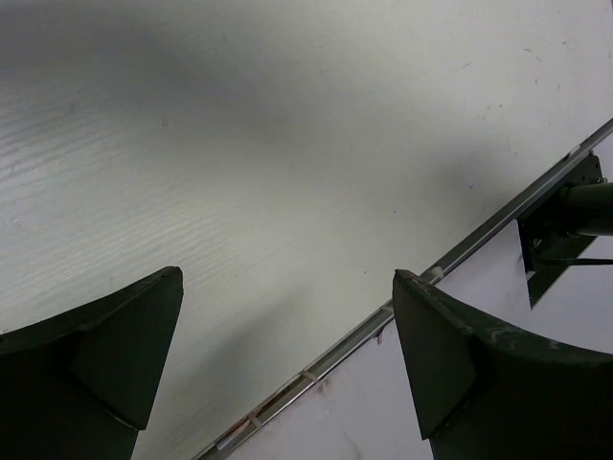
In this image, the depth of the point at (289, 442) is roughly 28.1 centimeters.
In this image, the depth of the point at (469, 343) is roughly 8.0 centimeters.
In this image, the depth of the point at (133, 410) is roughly 10.9 centimeters.
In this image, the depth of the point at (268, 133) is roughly 26.4 centimeters.
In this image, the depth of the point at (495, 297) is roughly 40.7 centimeters.
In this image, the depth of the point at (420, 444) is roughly 35.7 centimeters.
